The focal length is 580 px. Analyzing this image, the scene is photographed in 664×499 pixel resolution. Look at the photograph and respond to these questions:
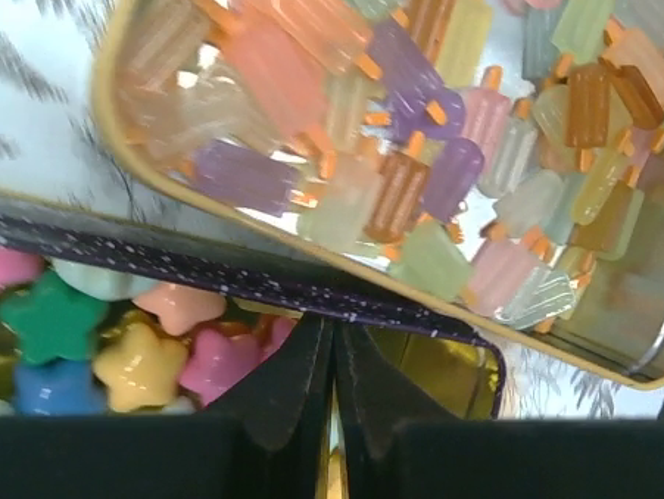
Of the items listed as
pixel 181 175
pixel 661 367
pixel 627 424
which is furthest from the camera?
pixel 661 367

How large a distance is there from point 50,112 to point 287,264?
0.071 m

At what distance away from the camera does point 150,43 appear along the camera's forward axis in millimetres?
134

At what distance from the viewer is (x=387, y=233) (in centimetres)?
16.1

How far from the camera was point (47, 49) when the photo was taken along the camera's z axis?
0.140m

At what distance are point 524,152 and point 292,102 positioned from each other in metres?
0.077

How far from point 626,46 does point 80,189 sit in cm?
17.3

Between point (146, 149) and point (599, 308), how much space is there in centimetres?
14.7

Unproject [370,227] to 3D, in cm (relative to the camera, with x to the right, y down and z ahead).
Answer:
(1.1, -0.6, 15.9)

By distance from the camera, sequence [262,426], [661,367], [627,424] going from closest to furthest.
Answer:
[627,424], [262,426], [661,367]

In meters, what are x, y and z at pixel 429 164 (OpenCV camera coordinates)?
(0.028, -0.025, 0.166)

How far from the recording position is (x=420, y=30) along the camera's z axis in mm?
162

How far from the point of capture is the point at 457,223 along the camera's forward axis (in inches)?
6.71

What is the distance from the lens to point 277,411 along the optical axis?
0.080 metres

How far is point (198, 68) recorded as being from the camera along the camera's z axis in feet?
0.455

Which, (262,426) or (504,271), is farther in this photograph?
(504,271)

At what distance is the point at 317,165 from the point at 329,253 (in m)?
0.024

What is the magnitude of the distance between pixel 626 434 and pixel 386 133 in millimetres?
134

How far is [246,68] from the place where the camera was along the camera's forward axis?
0.469 ft

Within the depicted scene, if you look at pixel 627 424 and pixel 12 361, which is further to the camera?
pixel 12 361

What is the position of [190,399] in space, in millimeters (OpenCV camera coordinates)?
(-39, 41, 158)

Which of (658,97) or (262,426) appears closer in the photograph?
(262,426)

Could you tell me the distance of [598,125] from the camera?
0.186 meters
